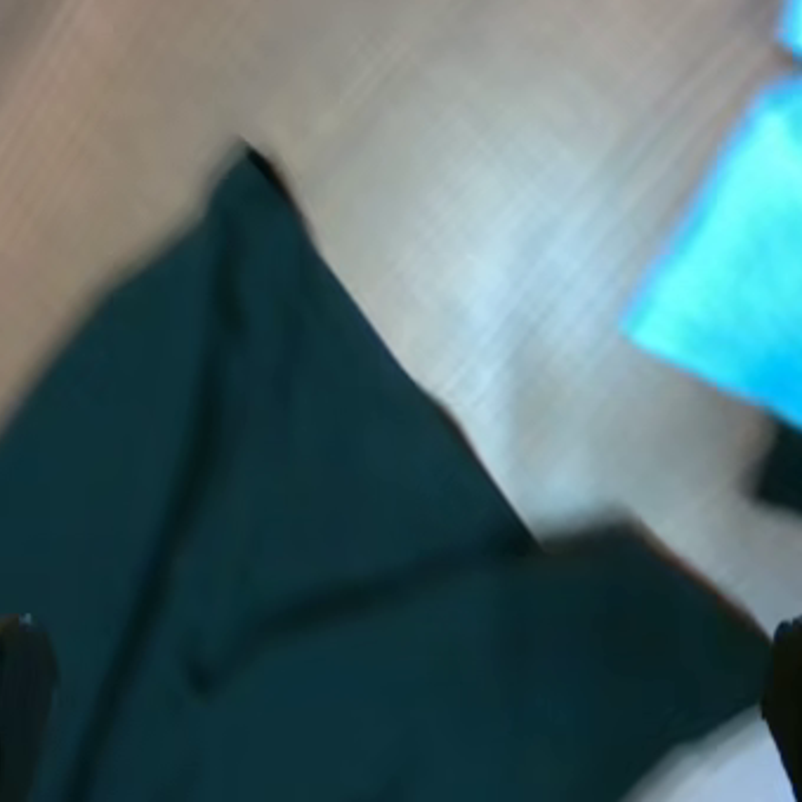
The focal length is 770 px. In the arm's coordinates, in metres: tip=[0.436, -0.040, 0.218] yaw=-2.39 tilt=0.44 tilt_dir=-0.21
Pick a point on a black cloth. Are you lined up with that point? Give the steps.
Black cloth: pixel (229, 508)
Going straight down, the gripper lands at: (554, 421)
Gap right in the image: about -0.149 m
Gap up in the image: about -0.048 m
Image right, in the arm's axes = (cos(yaw), sin(yaw)) = (cos(-2.39), sin(-2.39)) = (-0.731, -0.683)
Image up, in the arm's axes = (-sin(yaw), cos(yaw)) = (0.683, -0.731)
Move = gap right * image right + gap up * image up = -0.149 * (-0.731, -0.683) + (-0.048) * (0.683, -0.731) = (0.076, 0.137) m
New position = tip + move = (0.436, -0.040) + (0.076, 0.137) = (0.512, 0.097) m
Length of the move = sqrt(0.076^2 + 0.137^2) = 0.157 m
Lined up (within 0.02 m)? 0.157 >= 0.02, so no
